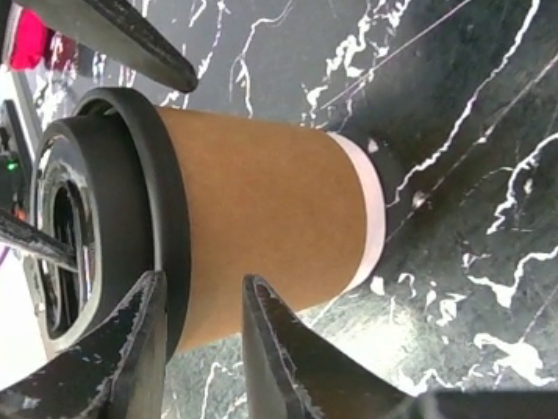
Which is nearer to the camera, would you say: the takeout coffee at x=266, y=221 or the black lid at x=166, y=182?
black lid
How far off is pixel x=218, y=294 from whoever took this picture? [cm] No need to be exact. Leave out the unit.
17
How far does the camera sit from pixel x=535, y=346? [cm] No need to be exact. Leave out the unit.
18
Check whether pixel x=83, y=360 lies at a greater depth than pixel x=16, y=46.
no
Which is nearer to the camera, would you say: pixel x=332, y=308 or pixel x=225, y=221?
pixel x=225, y=221
